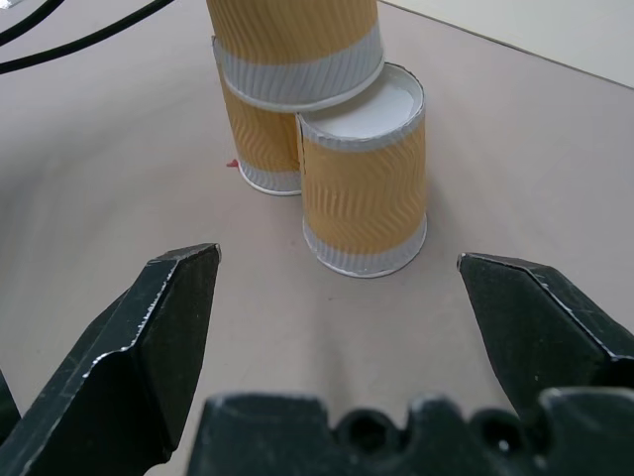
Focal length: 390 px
Depth estimate for the surface at [270, 374], please. (Unit: mm) A rough figure will do.

186

Depth estimate for the surface at [399, 107], please. (Unit: mm) A rough figure will do.

159

Depth estimate for the surface at [284, 245], please. (Unit: mm) A rough figure will do.

228

